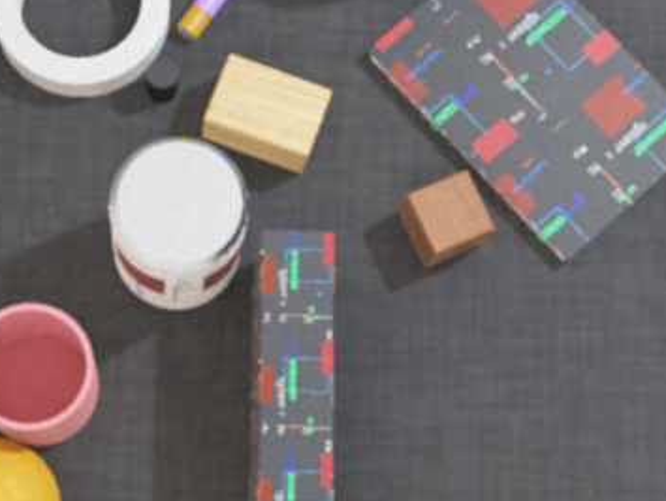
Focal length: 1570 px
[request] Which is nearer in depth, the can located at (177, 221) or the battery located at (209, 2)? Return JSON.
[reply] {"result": "can"}
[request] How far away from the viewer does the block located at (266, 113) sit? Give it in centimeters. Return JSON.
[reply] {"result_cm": 91.7}
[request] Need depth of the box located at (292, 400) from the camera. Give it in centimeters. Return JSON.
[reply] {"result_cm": 83.9}
